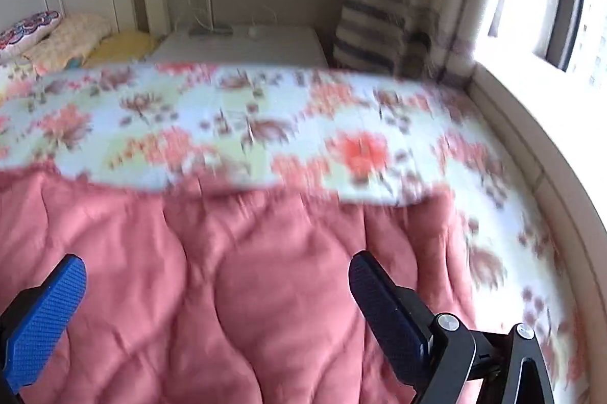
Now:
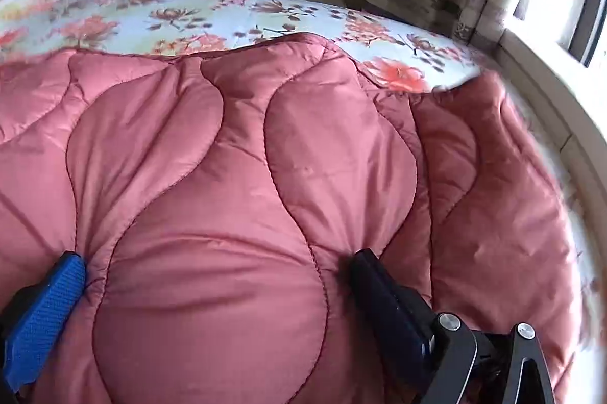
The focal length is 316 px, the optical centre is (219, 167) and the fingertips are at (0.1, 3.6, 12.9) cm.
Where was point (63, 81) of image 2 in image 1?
[38, 223]
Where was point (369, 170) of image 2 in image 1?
[319, 305]
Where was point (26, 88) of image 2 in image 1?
[6, 228]
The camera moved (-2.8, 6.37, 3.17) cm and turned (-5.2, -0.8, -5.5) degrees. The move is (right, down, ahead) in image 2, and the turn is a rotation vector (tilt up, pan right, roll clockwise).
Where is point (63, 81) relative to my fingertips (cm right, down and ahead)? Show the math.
In image 1: (38, 223)
Lens distortion: too large to triangulate
Depth by eye ≈ 15.5 cm
Right of the camera ≈ -8.7 cm
Down from the camera ≈ -4.8 cm
From the fingertips = (right, down, depth) - fingertips = (-8.7, -4.8, 15.5) - (0.1, 3.6, 12.9) = (-8.8, -8.4, 2.6) cm
Between the fingers? no
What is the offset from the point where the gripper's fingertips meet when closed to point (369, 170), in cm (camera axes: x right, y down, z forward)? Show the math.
In image 1: (319, 305)
Lens distortion: too large to triangulate
Depth by eye ≈ 12.6 cm
Right of the camera ≈ 6.5 cm
Down from the camera ≈ 0.1 cm
From the fingertips = (right, down, depth) - fingertips = (6.5, 0.1, 12.6) - (0.1, 3.6, 12.9) = (6.4, -3.5, -0.3) cm
Between the fingers? no
